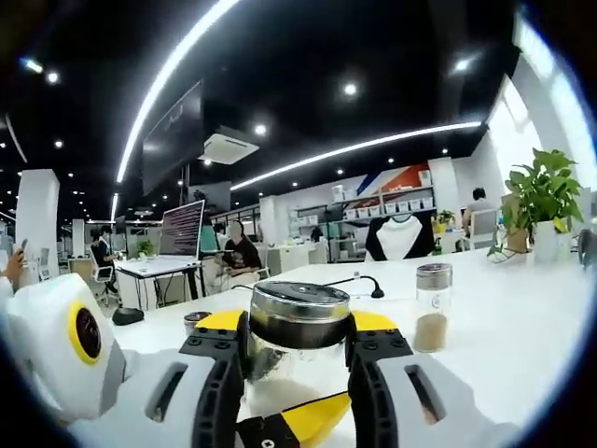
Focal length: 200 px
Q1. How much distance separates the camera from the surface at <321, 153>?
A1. 13.6 feet

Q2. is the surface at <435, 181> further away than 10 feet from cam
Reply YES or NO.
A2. YES

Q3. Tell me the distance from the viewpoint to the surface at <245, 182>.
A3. 16.9 feet

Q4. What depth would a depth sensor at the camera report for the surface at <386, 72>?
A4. 6.2 feet

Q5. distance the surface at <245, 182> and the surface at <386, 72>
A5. 14.0 feet

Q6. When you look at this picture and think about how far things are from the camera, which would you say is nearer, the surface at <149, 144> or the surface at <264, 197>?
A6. The surface at <149, 144>

